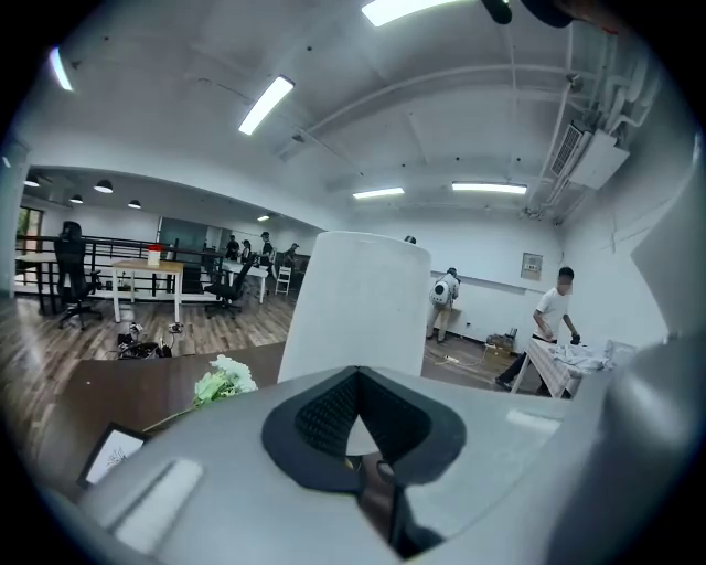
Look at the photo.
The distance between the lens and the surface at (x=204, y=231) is 10 feet.
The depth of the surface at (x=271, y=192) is 11 feet.
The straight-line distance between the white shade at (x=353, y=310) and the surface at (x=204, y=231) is 16 feet.
